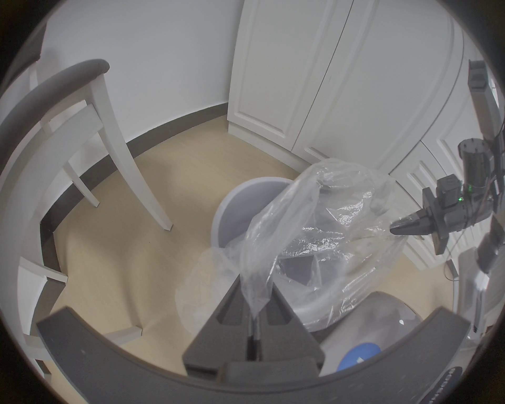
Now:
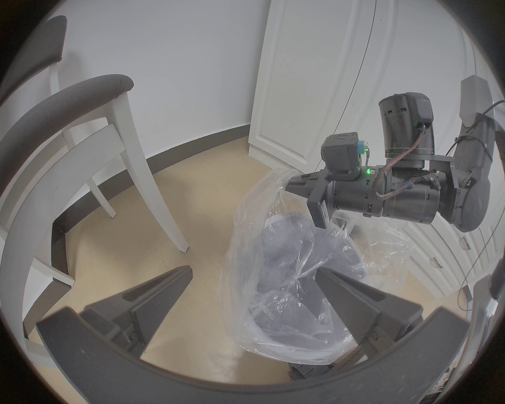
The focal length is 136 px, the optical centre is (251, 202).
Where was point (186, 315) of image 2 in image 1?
[176, 292]
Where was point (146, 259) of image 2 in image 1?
[133, 242]
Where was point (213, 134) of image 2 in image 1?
[191, 113]
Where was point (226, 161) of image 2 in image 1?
[206, 140]
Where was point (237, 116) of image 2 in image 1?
[215, 95]
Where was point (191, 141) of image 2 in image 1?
[169, 122]
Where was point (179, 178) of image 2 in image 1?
[159, 160]
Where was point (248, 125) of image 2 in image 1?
[226, 104]
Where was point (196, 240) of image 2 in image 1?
[179, 218]
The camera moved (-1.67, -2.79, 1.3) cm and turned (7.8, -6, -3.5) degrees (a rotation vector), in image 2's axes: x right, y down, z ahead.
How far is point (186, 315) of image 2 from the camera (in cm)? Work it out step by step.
Match in image 1: (176, 292)
Lens distortion: too large to triangulate
Estimated depth ≈ 27.2 cm
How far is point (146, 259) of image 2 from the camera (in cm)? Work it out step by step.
Match in image 1: (133, 242)
Lens distortion: too large to triangulate
Estimated depth ≈ 34.4 cm
